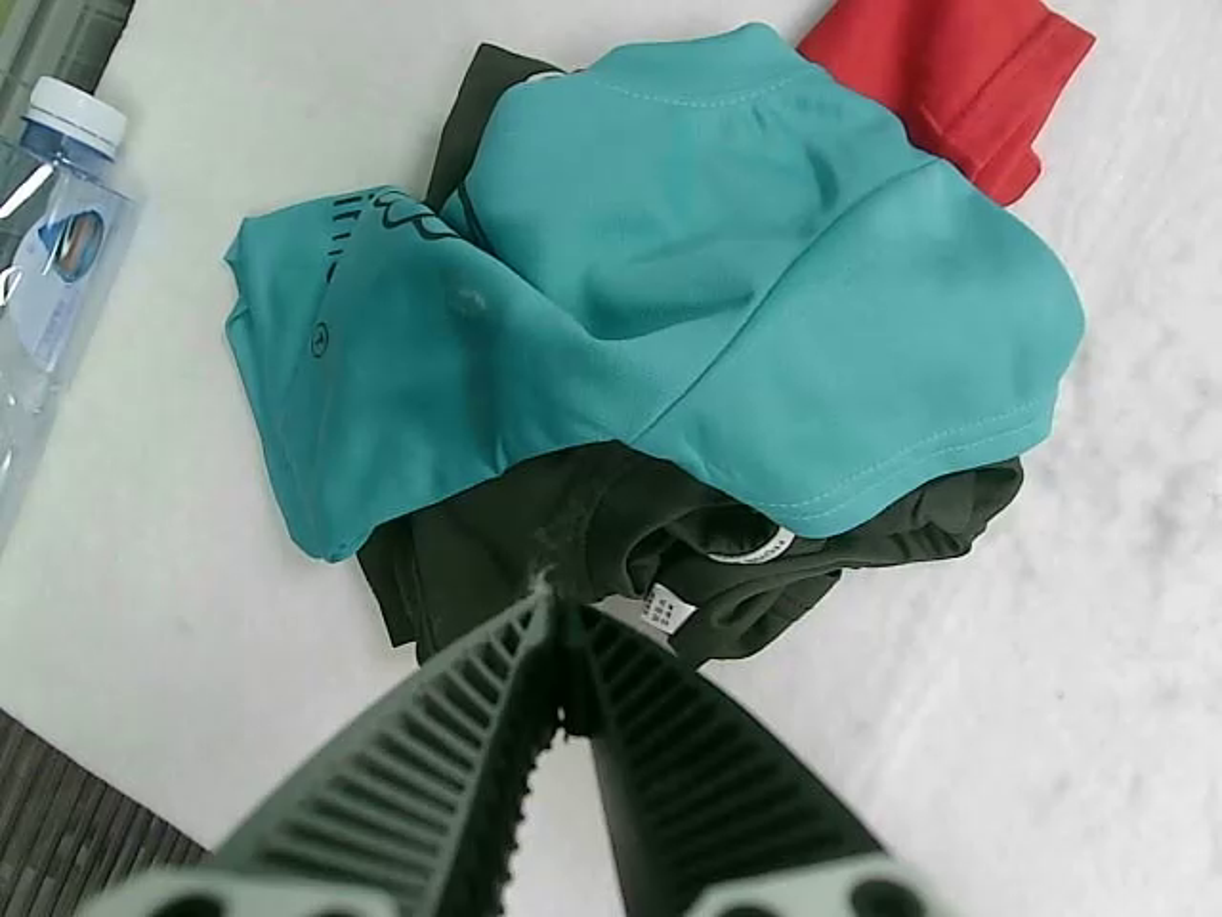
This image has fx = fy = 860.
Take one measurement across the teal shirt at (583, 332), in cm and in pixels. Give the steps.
True size ≈ 26.2 cm
Endpoints: (261, 428), (1000, 210)
Apparent size = √((1000 - 261)² + (428 - 210)²) = 770 px
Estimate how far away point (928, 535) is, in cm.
26.5
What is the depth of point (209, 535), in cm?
33.9
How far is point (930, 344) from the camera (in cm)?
22.3
